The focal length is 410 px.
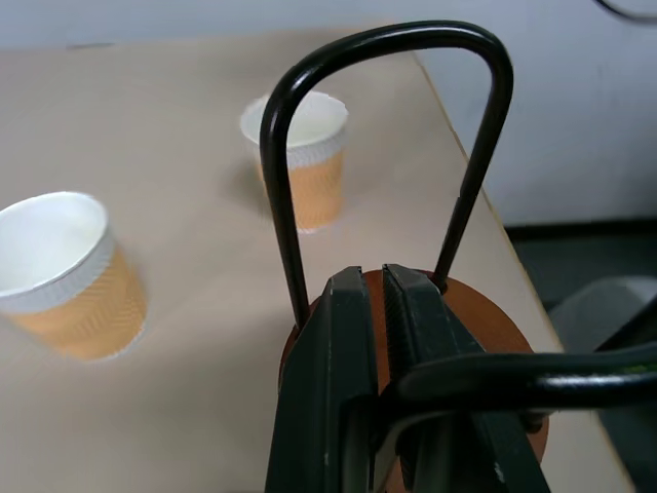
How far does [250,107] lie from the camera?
28.2cm

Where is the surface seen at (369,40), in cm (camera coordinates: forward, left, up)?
(7.5, -0.8, 3.9)

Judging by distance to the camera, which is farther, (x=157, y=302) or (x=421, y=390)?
(x=157, y=302)

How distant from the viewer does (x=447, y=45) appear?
0.081 metres

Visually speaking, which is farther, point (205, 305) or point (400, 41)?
point (205, 305)

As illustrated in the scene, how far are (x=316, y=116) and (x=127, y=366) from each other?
207 mm

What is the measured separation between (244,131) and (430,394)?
0.238 meters

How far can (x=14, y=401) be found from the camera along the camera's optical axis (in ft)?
0.776

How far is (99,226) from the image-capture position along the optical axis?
0.223 m

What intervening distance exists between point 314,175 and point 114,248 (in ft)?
0.422

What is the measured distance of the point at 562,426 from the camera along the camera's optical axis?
207 mm

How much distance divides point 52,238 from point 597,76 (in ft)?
3.094

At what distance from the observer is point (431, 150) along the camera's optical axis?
1.202ft

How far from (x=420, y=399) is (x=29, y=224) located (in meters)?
0.255

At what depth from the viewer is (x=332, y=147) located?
0.262 metres

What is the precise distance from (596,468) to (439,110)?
12.95 inches

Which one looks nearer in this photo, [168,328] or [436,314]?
[436,314]

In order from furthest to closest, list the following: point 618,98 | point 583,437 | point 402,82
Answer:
point 618,98
point 402,82
point 583,437

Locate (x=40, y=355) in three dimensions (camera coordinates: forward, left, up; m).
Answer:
(0.256, 0.185, -0.069)

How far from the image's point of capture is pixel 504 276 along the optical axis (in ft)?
0.896

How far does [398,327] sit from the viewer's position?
0.073 m

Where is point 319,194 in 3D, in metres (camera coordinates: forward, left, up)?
(0.286, 0.006, 0.038)

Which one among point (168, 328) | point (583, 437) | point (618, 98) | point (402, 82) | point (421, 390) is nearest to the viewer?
point (421, 390)
